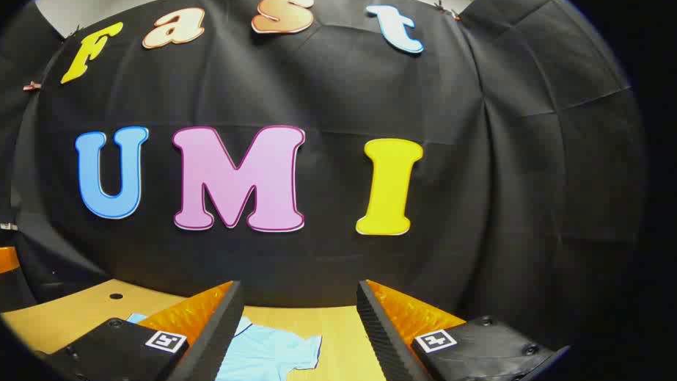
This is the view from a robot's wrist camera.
Distance of the spot at pixel (305, 143) from the lens? Report lengths in cm. No need to be exact.
The scene depth at the spot at pixel (305, 143) is 60 cm.
How far into the scene is the spot at pixel (222, 100), counting from the camera? Report lengths in cm. No need to be exact.
The spot at pixel (222, 100) is at a depth of 55 cm.
For this image, determine the depth of the spot at pixel (300, 218). Report lengths in cm. No need to be exact.
The scene depth at the spot at pixel (300, 218) is 60 cm.
What distance is the spot at pixel (348, 48) from the camera at? Report lengths in cm. No need to be exact.
The camera is separated from the spot at pixel (348, 48) by 64 cm.
need distance the spot at pixel (305, 143) to the spot at pixel (300, 218)
Report lengths in cm. No need to be exact.
The distance separating the spot at pixel (305, 143) and the spot at pixel (300, 218) is roughly 22 cm.
Looking at this photo, what's the depth of the spot at pixel (312, 322)? Report lengths in cm. No need to be exact.
The spot at pixel (312, 322) lies at roughly 57 cm from the camera.
